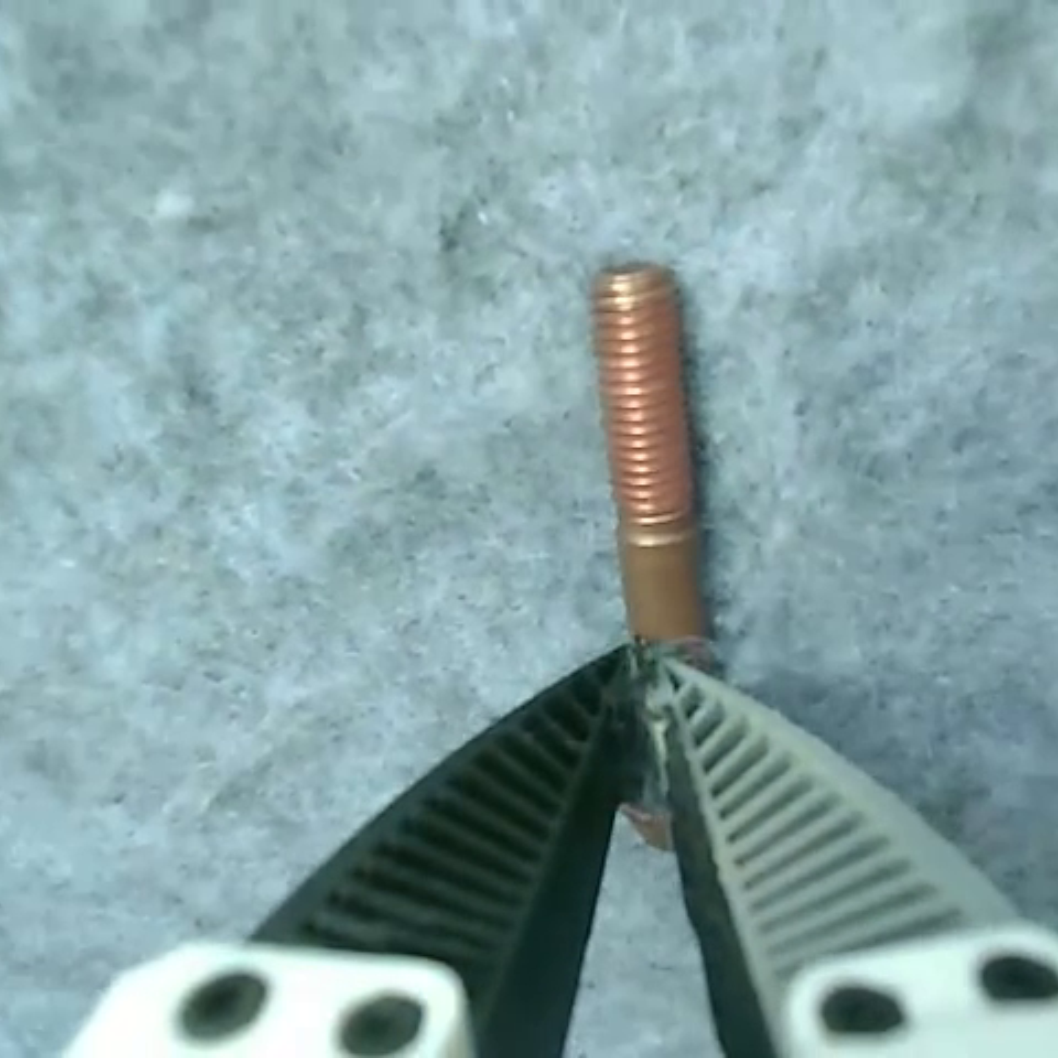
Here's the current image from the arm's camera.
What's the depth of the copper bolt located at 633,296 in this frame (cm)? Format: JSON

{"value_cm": 10.0}

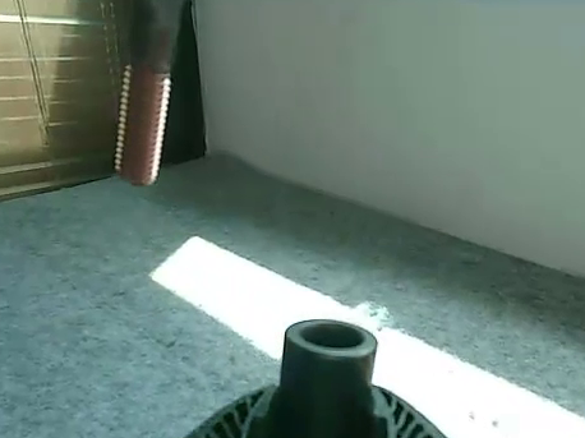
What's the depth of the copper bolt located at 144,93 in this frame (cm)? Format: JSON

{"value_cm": 12.8}

